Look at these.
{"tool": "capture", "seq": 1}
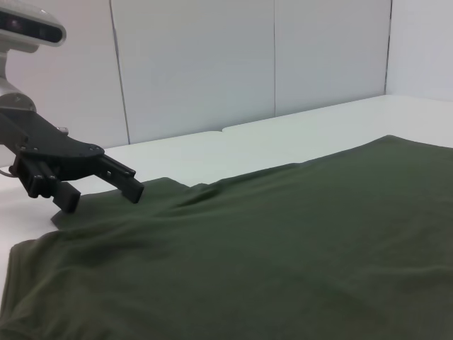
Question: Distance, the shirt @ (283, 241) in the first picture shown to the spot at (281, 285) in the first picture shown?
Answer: 83 mm

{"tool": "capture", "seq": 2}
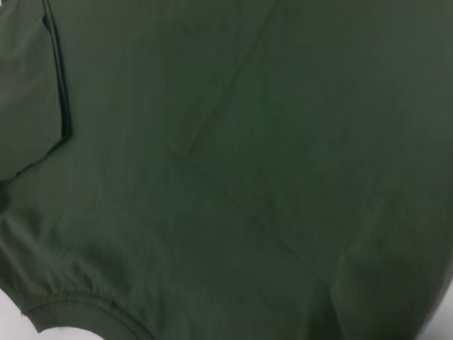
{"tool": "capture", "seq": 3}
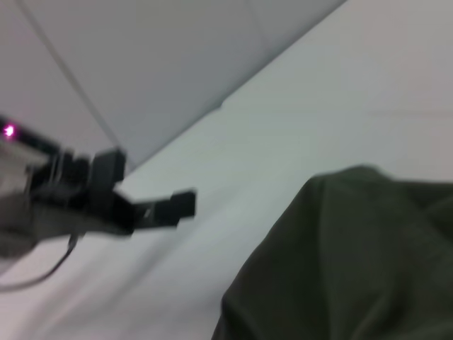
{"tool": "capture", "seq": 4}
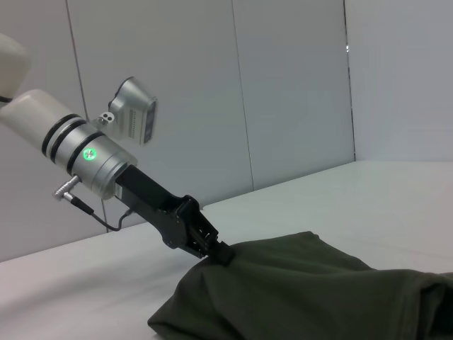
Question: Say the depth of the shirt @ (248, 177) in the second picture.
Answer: 253 mm

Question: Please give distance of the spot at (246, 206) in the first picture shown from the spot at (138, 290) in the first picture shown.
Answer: 209 mm

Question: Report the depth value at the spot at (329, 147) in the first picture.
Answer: 806 mm

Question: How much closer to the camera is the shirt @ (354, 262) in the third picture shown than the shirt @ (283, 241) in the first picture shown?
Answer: 104 mm

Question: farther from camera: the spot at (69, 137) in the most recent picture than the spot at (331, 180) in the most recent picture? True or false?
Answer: false

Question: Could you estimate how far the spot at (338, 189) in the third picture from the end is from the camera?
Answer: 217 mm

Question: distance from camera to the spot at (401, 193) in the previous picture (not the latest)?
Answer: 399 mm

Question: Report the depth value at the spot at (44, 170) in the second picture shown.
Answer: 394 mm

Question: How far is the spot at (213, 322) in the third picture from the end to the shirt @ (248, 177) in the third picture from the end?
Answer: 89 mm

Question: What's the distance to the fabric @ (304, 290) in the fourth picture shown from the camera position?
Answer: 426 mm

